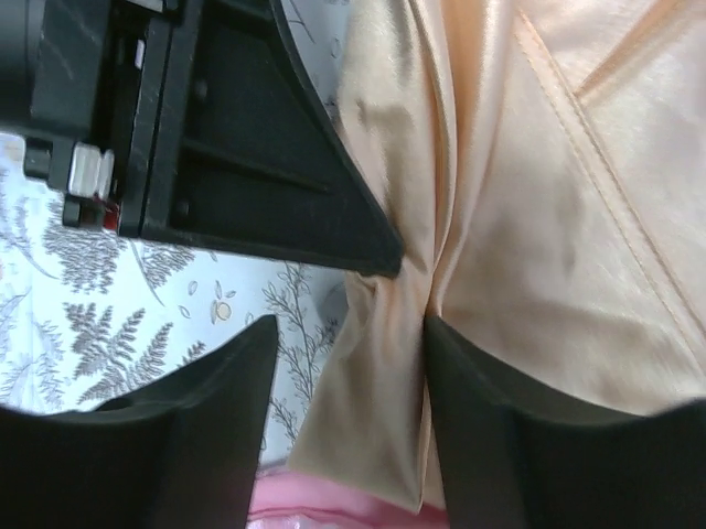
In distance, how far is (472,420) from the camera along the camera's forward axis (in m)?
0.088

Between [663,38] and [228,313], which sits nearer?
[663,38]

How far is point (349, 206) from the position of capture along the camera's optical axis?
0.132 metres

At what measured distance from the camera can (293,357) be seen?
0.180 meters

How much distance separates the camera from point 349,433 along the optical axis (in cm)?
13.9

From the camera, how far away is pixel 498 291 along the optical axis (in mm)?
151

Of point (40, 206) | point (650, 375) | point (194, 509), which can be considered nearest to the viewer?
point (194, 509)

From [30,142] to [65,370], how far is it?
189 mm

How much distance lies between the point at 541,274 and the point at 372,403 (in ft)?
0.234

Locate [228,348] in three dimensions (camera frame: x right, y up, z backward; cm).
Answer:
(-3.1, -2.0, -10.9)

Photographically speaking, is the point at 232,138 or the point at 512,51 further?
the point at 512,51

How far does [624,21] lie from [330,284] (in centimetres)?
13.1

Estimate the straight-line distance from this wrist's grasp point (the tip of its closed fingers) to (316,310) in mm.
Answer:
30

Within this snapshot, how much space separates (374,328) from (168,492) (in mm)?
84

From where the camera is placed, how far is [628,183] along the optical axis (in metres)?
0.136

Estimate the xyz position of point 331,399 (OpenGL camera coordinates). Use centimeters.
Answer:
(-0.7, -4.3, -14.3)

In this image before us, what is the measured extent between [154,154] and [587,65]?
5.14 inches

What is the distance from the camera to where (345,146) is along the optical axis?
14.9cm

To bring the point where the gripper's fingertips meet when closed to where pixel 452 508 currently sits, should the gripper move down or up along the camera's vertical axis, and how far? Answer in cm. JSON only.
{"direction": "down", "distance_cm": 4.0}

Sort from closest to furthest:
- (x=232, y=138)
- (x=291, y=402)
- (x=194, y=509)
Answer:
(x=194, y=509), (x=232, y=138), (x=291, y=402)

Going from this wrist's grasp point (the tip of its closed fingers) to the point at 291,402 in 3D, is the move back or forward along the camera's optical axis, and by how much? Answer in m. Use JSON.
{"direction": "forward", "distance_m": 0.032}

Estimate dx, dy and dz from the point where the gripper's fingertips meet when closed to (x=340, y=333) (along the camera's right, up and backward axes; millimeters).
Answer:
(-3, -4, -7)

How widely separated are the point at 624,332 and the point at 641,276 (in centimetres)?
1.9

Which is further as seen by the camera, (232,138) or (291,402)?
(291,402)

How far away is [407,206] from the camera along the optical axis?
0.145m

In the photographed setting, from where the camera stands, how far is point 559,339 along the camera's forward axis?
0.145 m

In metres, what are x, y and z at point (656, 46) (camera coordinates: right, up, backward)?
(0.092, 0.067, -0.130)
